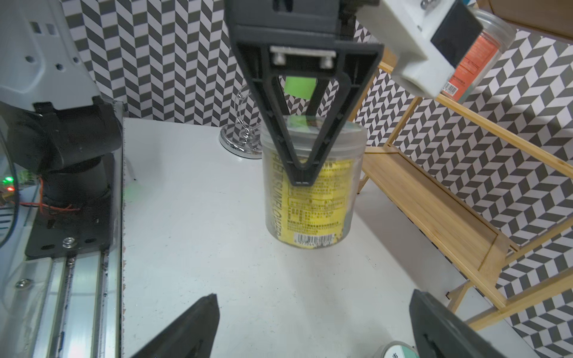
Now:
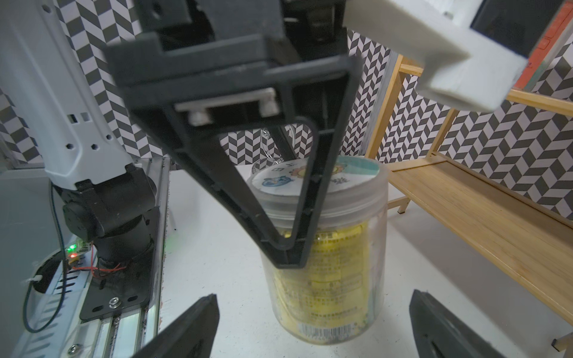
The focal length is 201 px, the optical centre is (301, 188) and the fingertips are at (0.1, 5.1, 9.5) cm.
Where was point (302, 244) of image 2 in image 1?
[315, 166]
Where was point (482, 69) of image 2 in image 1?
[432, 69]
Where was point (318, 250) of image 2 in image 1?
[321, 175]
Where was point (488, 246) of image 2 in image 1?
[417, 215]
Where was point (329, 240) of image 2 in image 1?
[329, 168]
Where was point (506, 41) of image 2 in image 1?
[446, 55]
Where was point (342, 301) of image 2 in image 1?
[330, 215]
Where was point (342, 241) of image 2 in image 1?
[337, 171]
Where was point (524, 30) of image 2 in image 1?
[456, 50]
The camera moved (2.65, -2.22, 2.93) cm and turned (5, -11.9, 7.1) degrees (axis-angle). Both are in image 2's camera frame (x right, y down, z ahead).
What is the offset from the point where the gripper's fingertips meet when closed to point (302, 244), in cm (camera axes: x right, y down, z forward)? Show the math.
Same point in image 1: (315, 166)
Lens distortion: small, but non-square pixels can throw off triangulation
Estimated depth ≈ 8.4 cm
Right of the camera = (x - centre x) × depth / focal length = (302 - 301) × 8.4 / 201 = 0.0 cm
Down from the camera = (y - centre y) × depth / focal length = (244 - 188) × 8.4 / 201 = 2.3 cm
Offset = (right, down, depth) - fingertips = (0.0, 2.3, 8.4) - (0.1, 5.1, 9.5) = (-0.1, -2.8, -1.1) cm
Between the fingers? no
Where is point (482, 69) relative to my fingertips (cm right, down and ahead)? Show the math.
Same point in image 1: (432, 69)
Lens distortion: small, but non-square pixels can throw off triangulation
Estimated depth ≈ 7.9 cm
Right of the camera ≈ 7.1 cm
Down from the camera ≈ -4.4 cm
Offset = (right, down, depth) - fingertips = (7.1, -4.4, 7.9) - (0.1, 5.1, 9.5) = (7.0, -9.5, -1.6) cm
Between the fingers? no
